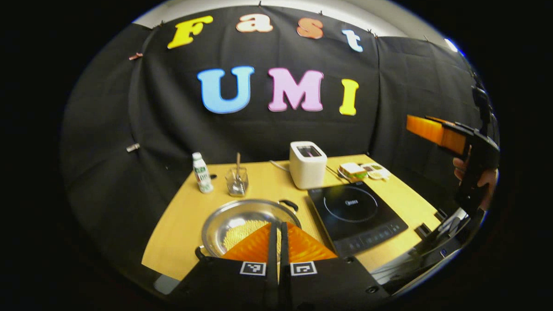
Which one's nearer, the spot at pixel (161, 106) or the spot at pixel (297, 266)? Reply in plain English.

For the spot at pixel (161, 106) versus the spot at pixel (297, 266), closer to the camera is the spot at pixel (297, 266).

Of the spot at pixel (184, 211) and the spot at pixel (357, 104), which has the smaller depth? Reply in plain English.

Between the spot at pixel (184, 211) and the spot at pixel (357, 104), the one that comes first in depth is the spot at pixel (184, 211).

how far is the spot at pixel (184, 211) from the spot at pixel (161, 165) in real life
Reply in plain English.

The estimated distance from the spot at pixel (184, 211) to the spot at pixel (161, 165) is 547 millimeters.

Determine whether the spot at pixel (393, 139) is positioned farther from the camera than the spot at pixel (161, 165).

Yep

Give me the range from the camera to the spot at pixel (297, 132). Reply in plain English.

The camera depth at the spot at pixel (297, 132) is 985 millimeters.

